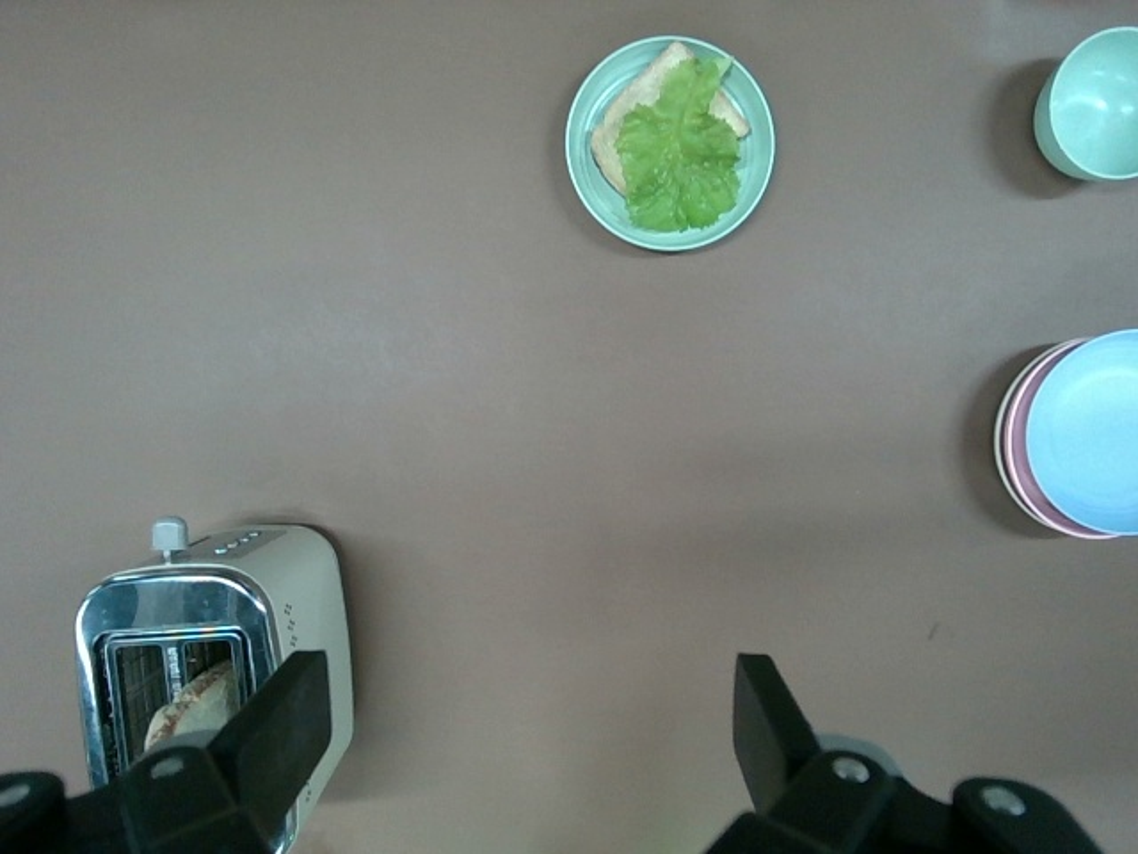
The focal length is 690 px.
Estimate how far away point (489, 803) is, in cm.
71.9
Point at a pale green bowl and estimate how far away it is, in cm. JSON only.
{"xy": [1089, 102], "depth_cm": 66.5}
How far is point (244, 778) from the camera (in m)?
0.115
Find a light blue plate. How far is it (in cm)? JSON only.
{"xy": [1085, 408], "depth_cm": 67.9}
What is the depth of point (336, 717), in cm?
64.9
